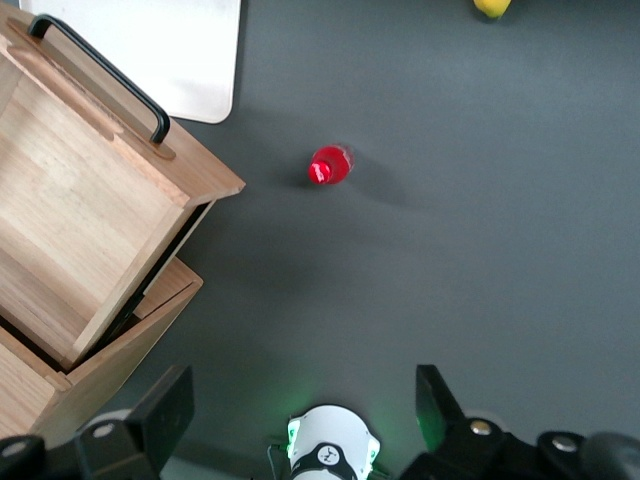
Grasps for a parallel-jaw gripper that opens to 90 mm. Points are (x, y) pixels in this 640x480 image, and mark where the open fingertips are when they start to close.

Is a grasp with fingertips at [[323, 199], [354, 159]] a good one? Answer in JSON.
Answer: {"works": false, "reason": "slips"}

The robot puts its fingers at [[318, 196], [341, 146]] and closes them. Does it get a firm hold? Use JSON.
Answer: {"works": true}

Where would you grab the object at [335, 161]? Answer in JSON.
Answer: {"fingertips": [[317, 147], [339, 188]]}

